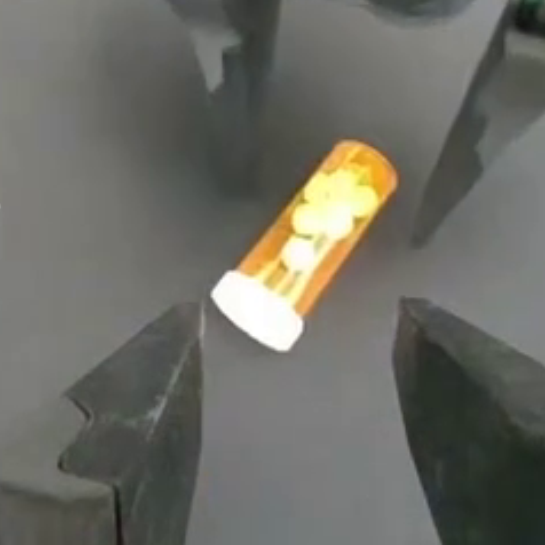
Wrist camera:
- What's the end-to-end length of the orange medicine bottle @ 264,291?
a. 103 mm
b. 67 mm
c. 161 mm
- b.
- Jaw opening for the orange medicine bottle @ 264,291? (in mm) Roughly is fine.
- 23 mm.
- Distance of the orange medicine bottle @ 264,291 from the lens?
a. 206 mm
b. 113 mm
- a.
